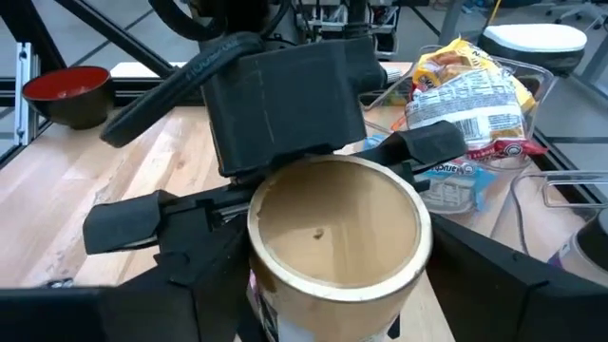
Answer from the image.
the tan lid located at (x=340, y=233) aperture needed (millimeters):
55
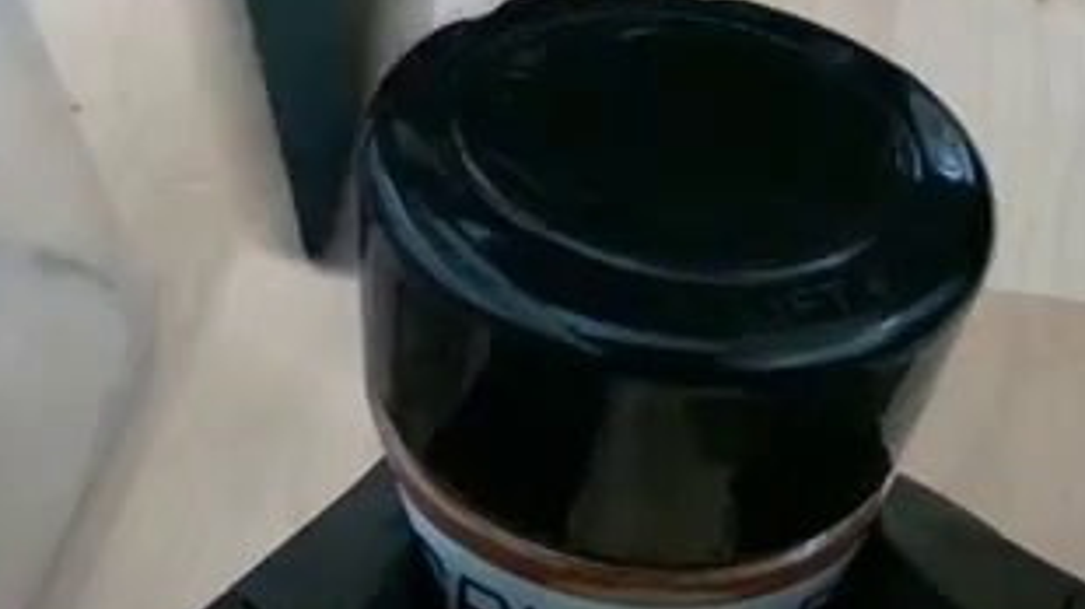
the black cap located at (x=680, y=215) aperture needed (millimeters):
36
